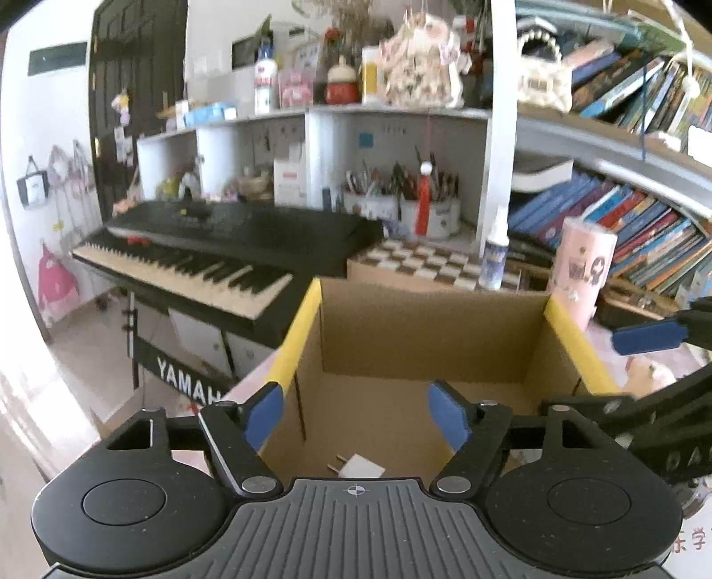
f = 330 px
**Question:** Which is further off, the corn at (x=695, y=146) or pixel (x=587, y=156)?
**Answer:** not visible

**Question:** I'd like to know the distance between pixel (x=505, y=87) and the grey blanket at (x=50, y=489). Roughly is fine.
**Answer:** no grey blanket visible

